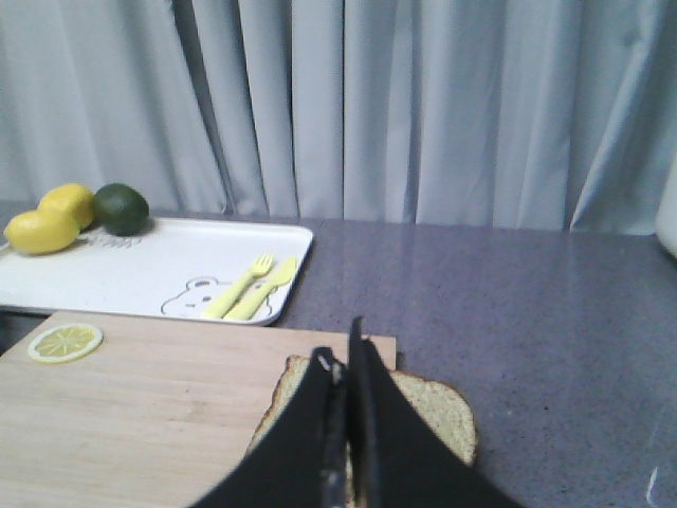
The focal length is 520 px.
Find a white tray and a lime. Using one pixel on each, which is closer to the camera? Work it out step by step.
White tray: at (165, 272), depth ≈ 62.3 cm
Lime: at (121, 209), depth ≈ 69.7 cm
Depths: 62.3 < 69.7
Answer: white tray
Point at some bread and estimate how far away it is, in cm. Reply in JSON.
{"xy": [438, 402], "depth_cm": 37.6}
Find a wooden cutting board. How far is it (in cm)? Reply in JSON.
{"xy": [138, 423], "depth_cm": 37.5}
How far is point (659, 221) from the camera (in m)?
0.706
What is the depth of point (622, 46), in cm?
67.8
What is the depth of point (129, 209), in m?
0.702
